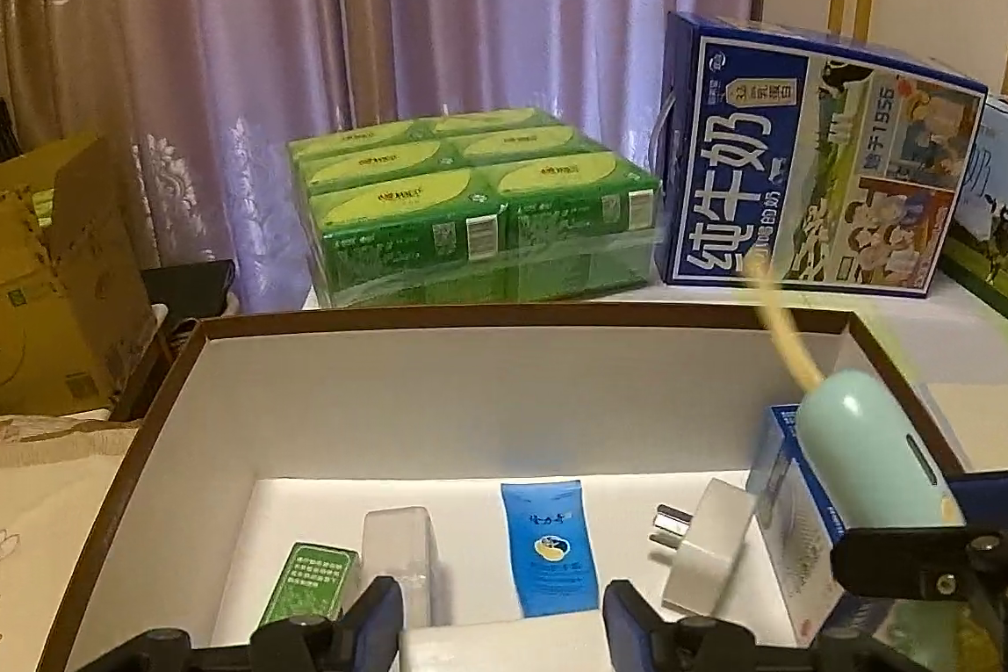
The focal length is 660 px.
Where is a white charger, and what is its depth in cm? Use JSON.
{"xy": [708, 538], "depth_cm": 29.1}
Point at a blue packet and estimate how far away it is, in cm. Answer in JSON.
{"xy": [552, 562], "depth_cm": 33.0}
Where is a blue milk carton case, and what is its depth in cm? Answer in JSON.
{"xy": [820, 154], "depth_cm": 45.3}
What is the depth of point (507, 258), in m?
0.470
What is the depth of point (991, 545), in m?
0.113
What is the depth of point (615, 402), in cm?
34.6
